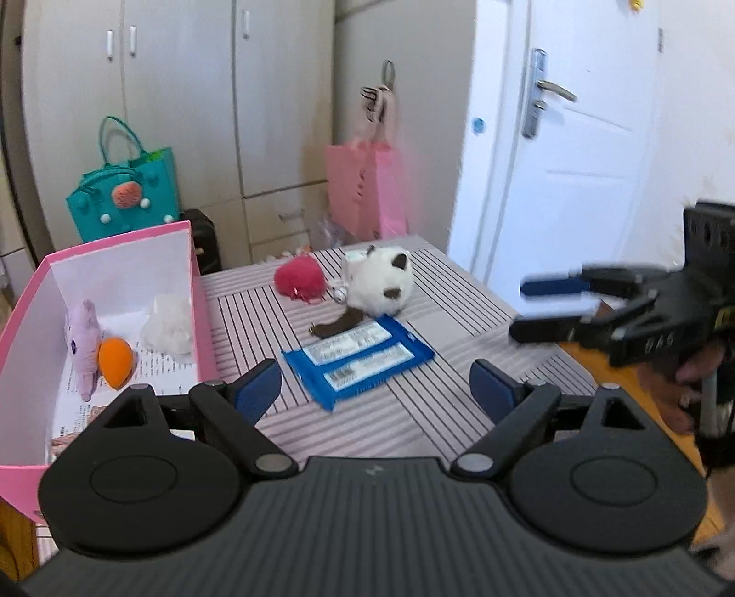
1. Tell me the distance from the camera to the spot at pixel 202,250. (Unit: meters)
0.88
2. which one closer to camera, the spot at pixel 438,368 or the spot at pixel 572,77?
spot at pixel 438,368
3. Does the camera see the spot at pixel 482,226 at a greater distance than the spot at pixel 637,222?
no
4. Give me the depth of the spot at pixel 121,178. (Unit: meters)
0.66
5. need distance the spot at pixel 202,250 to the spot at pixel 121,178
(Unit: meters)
0.32
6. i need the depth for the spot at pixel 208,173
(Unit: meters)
0.98
